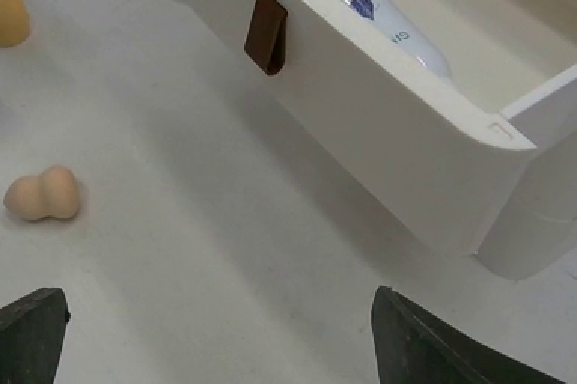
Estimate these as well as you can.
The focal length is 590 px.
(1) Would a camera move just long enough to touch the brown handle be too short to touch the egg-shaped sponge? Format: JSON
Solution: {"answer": "yes"}
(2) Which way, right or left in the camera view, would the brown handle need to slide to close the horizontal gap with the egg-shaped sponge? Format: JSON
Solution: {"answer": "left"}
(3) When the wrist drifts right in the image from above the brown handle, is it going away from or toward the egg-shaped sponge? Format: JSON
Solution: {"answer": "away from"}
